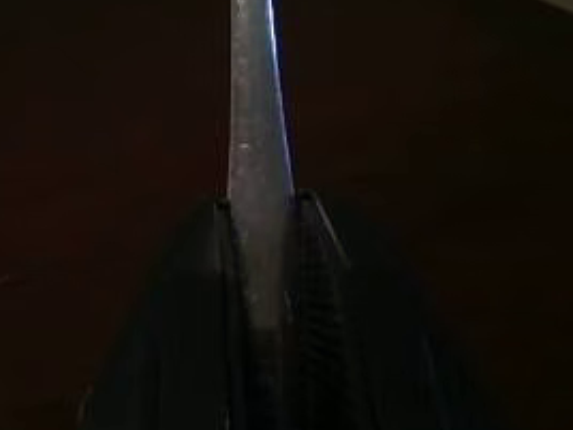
How far back is point x=48, y=229 relative to point x=270, y=50, as seen by the camera (cm)? Answer in JSON. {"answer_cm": 25.2}
Point x=48, y=229 and point x=509, y=309: distance (cm)? Answer in JSON. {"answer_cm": 18.8}
Are the camera and point x=509, y=309 separated by more than 26 cm? Answer in JSON. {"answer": true}
Which would the camera see as farther away: point x=452, y=360 or point x=86, y=236? Answer in JSON. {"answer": "point x=86, y=236"}
Estimate depth: point x=347, y=257. Answer in cm. Answer in JSON. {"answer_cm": 9.4}
What's the z-distance of point x=99, y=200 from the camera (cm)? Answer in JSON. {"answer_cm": 38.8}
